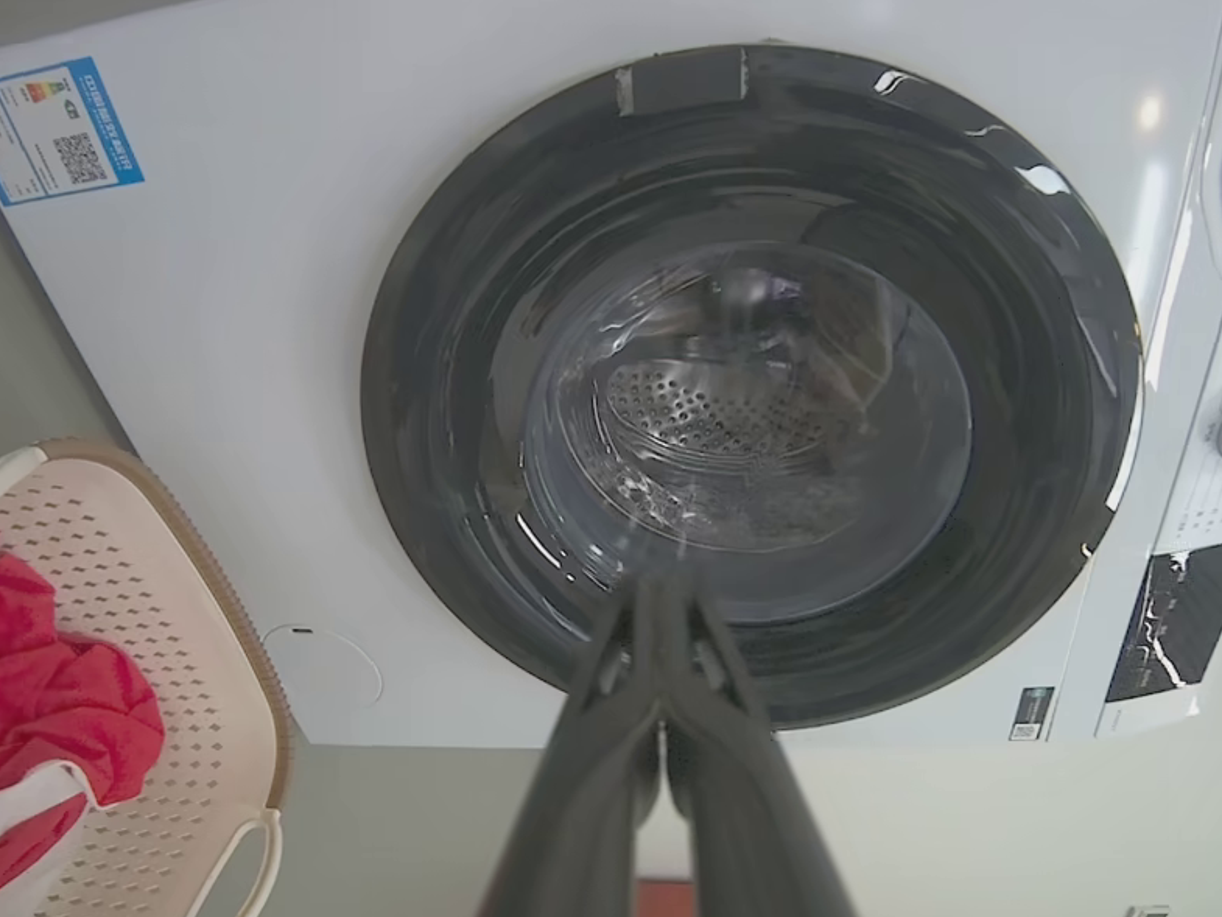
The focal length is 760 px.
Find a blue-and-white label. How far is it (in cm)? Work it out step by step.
Position in the image: (38, 117)
Edges: (28, 72), (58, 194)
Size in the image = sqrt((58 - 28)^2 + (194 - 72)^2) = 126 px
Real size: about 6.8 cm
Depth = focal length * real size / size in the image = 760 * 6.8 / 126 = 41.0 cm
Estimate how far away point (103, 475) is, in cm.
40.9
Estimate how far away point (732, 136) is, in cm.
37.0
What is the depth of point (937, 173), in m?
0.366
